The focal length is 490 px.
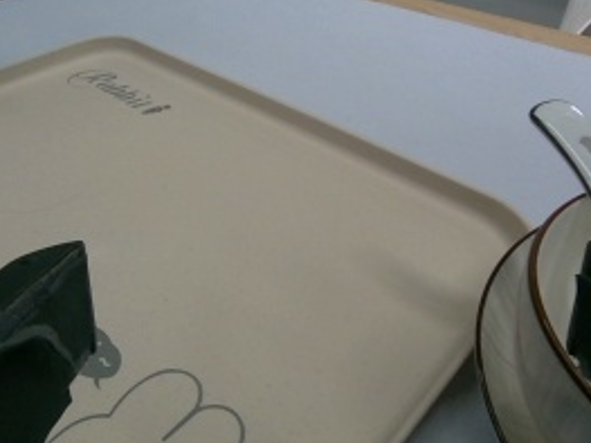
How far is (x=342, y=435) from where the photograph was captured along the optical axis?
168 mm

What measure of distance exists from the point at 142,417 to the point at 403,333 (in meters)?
0.105

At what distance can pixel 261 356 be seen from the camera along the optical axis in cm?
19.1

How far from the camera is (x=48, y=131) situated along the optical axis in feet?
1.040

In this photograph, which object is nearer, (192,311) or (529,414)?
(529,414)

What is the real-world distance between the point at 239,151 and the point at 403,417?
0.181 metres

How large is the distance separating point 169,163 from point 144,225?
55 millimetres

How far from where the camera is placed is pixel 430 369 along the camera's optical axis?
186mm

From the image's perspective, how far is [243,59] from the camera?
40.2cm

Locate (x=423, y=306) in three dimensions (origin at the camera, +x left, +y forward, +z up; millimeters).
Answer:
(-55, 209, -36)

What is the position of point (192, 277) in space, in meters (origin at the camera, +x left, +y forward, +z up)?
(0.047, 0.222, -0.026)

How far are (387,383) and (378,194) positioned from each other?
0.112 metres

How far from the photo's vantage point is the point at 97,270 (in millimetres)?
226

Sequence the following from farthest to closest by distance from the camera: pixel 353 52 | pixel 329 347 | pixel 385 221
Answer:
pixel 353 52 > pixel 385 221 > pixel 329 347

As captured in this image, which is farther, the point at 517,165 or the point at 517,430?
the point at 517,165

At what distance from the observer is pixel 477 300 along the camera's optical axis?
8.26 inches

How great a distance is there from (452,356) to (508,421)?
52 millimetres

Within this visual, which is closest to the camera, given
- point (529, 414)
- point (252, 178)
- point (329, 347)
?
point (529, 414)

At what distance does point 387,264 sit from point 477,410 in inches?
2.93

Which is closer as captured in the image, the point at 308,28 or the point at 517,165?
the point at 517,165

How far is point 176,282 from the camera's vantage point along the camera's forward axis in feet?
0.722

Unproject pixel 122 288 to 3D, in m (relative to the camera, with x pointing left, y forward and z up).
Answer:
(0.078, 0.217, -0.030)

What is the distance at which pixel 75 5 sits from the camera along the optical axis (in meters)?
0.494
